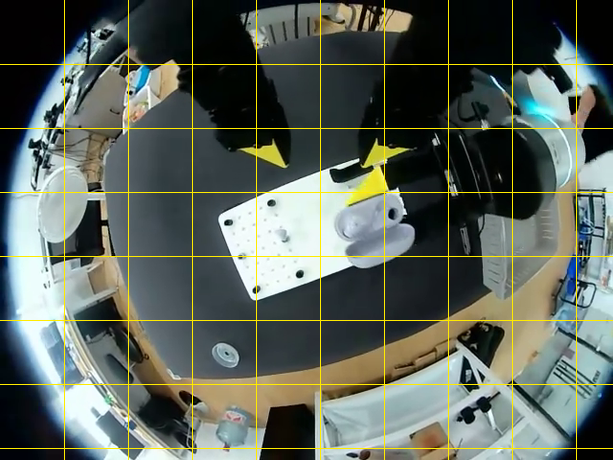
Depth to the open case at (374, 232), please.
13 centimetres
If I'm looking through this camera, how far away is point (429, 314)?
34 centimetres
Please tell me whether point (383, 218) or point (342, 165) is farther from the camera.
Point (342, 165)
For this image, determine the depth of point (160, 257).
33 centimetres
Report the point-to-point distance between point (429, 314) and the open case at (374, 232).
32 centimetres
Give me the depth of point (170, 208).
32 centimetres
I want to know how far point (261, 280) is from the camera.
33 centimetres
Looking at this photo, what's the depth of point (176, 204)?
32 centimetres
